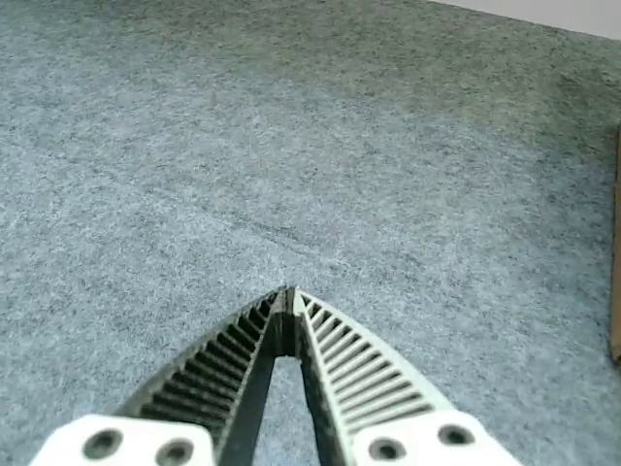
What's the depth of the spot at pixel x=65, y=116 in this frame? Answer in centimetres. 28.6 cm.
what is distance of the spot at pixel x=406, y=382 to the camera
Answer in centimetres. 9.0 cm.
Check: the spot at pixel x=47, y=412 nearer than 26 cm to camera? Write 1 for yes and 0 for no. 1
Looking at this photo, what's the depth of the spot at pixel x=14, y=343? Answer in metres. 0.191 m.
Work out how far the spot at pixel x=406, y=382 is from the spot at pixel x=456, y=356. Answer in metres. 0.110 m.
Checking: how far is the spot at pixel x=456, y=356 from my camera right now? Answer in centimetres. 18.8 cm.
